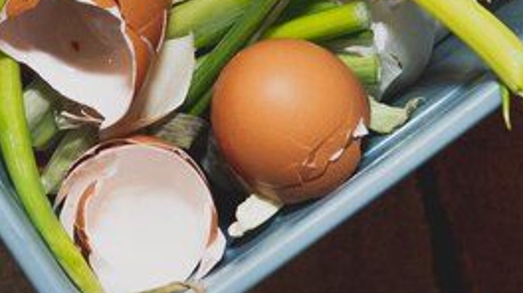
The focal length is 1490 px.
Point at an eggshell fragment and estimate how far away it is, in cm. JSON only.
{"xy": [141, 214], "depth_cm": 41.3}
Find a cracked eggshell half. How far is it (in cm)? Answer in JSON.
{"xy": [76, 36], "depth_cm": 40.8}
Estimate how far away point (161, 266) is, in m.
0.41
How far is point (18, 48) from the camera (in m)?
0.40
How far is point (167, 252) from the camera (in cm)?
40.9
